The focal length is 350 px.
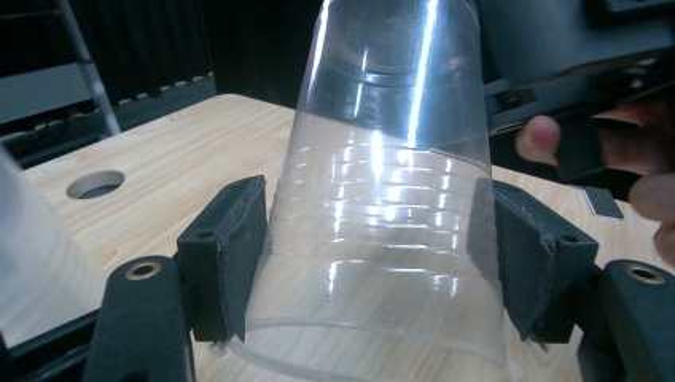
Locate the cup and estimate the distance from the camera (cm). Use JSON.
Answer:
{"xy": [382, 214], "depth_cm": 6.4}

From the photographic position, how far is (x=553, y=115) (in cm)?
14.2

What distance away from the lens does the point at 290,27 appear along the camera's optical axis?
1.188 meters

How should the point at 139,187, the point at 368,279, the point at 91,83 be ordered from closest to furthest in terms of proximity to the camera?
the point at 368,279, the point at 139,187, the point at 91,83

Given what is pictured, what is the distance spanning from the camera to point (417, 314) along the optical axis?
0.189ft

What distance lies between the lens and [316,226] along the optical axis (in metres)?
0.068

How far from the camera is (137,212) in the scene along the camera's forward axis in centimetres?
29.9

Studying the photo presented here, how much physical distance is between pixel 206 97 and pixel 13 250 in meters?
2.298

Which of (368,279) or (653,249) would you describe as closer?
(368,279)

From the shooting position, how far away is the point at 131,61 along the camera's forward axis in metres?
1.970

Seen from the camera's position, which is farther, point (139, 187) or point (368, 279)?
point (139, 187)

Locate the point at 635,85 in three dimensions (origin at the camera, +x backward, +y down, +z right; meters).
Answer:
(-0.133, -0.041, 0.115)

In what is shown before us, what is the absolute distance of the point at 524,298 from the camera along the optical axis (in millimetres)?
71

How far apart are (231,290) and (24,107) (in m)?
1.727

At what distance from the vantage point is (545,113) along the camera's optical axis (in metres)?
0.141

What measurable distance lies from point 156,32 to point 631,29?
94.80 inches

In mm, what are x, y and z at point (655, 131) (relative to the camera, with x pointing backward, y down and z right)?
(-151, -26, 139)

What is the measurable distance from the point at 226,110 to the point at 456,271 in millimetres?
473
